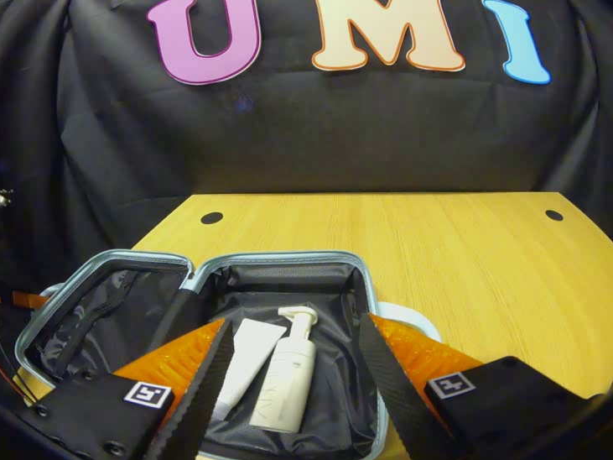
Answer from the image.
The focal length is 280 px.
Taking depth into account, pixel [219, 201] and the white tube located at [251, 352] are 55 cm apart.
Taking the white pump bottle located at [288, 382] as the reference, the white tube located at [251, 352] is farther away by 5 cm.
Relative to the camera, pixel [219, 201] is deeper than the light-blue suitcase located at [278, 257] by 35 cm.
